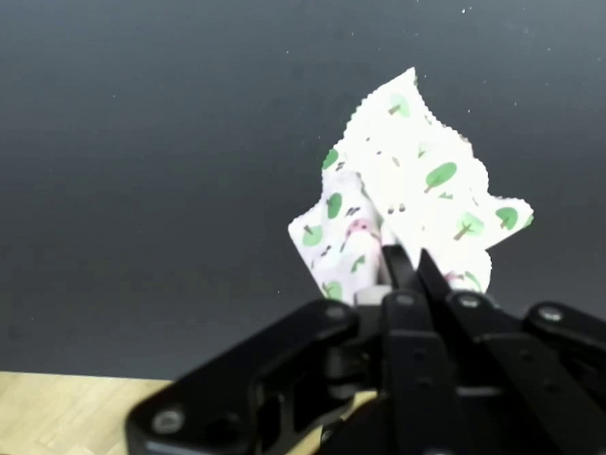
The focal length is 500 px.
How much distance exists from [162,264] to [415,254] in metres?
0.456

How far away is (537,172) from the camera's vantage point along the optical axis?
1.682 ft

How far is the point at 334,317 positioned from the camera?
118mm

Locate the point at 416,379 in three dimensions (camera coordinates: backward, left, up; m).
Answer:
(-0.090, -0.021, -0.028)

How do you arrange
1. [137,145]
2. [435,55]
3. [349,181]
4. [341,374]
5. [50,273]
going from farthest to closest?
1. [50,273]
2. [137,145]
3. [435,55]
4. [349,181]
5. [341,374]

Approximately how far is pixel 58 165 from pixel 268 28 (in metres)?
0.265

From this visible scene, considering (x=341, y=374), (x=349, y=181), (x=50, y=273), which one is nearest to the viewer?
(x=341, y=374)

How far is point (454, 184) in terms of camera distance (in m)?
0.168

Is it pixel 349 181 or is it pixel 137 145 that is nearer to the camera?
pixel 349 181

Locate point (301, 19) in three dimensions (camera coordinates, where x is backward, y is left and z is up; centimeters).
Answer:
(-47.5, 0.1, 19.9)

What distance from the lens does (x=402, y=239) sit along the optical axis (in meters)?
0.161

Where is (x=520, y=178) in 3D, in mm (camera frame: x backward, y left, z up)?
(-516, -228, 51)

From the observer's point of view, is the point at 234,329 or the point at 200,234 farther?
the point at 234,329

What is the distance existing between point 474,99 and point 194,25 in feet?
0.930

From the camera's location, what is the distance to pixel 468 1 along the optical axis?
1.515ft

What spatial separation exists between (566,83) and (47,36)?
510mm

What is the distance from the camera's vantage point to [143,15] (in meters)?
0.483

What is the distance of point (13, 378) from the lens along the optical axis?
1.591 m

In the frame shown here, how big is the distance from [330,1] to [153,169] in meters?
0.248

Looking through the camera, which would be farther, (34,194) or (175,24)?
(34,194)

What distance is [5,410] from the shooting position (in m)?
1.631

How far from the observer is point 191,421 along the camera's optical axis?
0.283 feet
